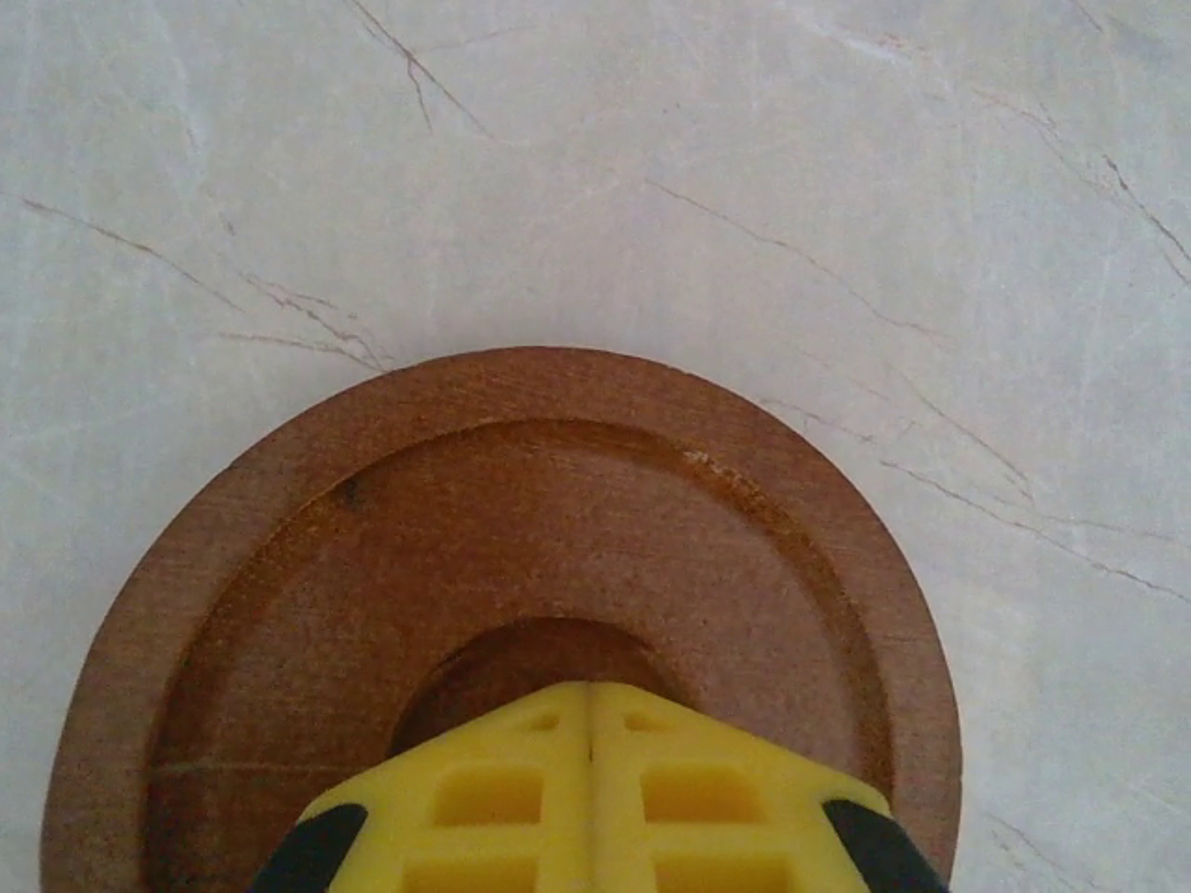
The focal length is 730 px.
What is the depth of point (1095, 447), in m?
0.118
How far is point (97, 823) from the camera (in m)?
0.078
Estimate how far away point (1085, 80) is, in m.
0.123
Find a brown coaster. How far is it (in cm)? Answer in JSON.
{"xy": [481, 529], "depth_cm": 8.9}
